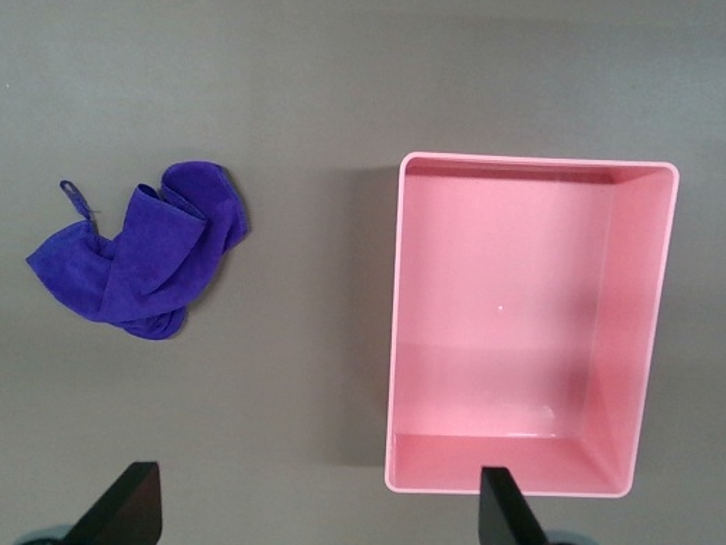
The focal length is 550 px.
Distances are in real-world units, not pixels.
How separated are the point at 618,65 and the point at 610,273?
0.691 ft

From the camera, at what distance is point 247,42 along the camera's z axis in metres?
0.536

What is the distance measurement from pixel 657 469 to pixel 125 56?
738mm

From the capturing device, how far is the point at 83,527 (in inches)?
4.52

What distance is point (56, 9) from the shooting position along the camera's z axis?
1.735ft

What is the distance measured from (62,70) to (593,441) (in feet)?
2.242

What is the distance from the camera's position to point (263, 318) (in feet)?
1.938

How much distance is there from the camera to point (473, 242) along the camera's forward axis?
0.575 metres

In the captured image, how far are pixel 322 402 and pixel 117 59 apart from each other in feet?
1.362

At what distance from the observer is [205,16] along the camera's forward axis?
0.531m

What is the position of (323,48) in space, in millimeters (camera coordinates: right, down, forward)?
(-39, -221, 537)

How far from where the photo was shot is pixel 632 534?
646 mm

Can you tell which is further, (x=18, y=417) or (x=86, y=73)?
(x=18, y=417)

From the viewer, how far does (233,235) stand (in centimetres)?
56.7

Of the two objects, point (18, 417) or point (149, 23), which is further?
point (18, 417)

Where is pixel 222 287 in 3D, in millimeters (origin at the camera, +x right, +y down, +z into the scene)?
(-151, 16, 584)

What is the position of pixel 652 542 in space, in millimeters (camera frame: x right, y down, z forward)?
(350, 327, 648)

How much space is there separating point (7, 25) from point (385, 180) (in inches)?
15.83

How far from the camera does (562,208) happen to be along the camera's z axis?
57.0cm

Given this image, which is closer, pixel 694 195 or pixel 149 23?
pixel 149 23

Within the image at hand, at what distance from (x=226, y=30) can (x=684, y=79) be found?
460 millimetres
